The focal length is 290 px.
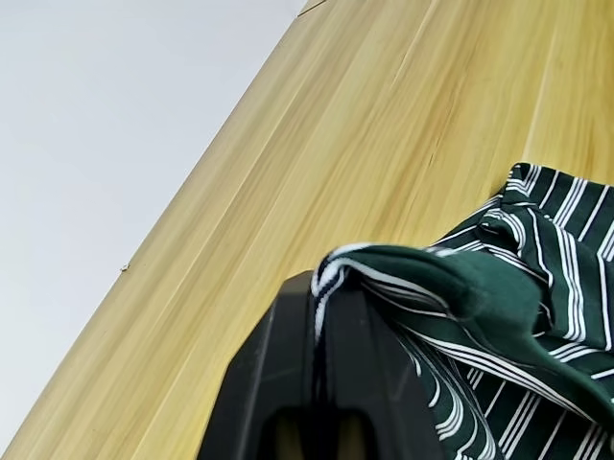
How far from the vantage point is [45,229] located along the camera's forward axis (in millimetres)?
510

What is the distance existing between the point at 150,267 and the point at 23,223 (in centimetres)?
20.8

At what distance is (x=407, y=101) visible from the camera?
40.6cm

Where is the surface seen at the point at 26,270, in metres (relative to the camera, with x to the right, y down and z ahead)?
(-0.493, 0.037, 0.500)

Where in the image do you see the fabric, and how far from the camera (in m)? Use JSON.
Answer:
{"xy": [384, 274], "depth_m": 0.073}

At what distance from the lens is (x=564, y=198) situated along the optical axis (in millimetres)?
231

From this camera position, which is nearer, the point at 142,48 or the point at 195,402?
the point at 195,402

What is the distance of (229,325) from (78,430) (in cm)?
31.8

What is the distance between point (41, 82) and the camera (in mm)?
473

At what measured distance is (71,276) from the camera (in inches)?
21.61

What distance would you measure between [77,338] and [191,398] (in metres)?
0.42

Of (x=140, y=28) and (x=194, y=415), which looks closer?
(x=194, y=415)

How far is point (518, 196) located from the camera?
0.25m

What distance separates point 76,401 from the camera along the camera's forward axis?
49.6 cm

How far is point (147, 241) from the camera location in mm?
669

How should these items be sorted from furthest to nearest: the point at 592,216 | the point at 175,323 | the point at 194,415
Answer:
the point at 175,323, the point at 194,415, the point at 592,216

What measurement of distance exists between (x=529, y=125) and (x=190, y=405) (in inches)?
18.97

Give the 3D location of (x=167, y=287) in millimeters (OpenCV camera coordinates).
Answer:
(-261, 69, 528)
